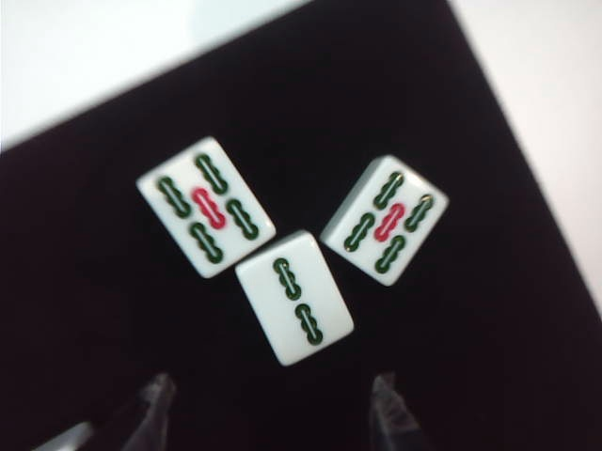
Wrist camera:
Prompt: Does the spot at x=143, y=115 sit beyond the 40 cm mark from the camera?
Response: No.

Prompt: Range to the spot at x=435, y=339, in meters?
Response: 0.197

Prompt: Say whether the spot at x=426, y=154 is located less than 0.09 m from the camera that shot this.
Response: No.

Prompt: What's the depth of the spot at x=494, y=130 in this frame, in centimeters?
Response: 19.8

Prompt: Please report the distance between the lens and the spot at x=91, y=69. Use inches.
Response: 6.8

